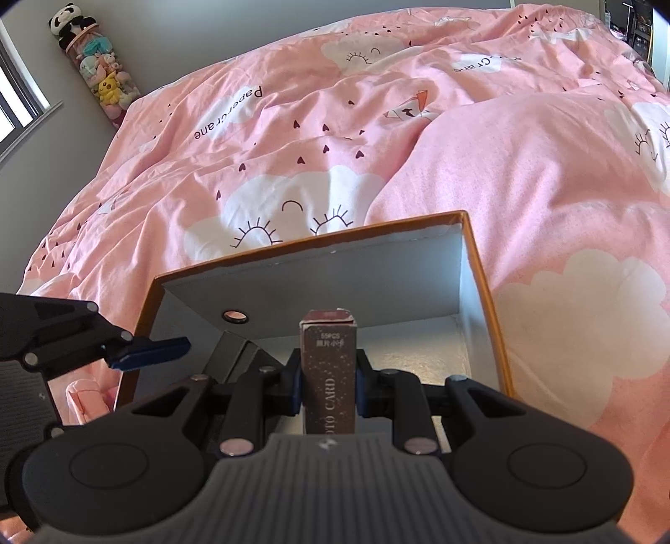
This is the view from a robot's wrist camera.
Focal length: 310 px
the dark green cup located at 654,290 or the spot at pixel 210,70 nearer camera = not visible
the pink cloud-print bedspread located at 377,125 z distance from camera = 37.7 cm
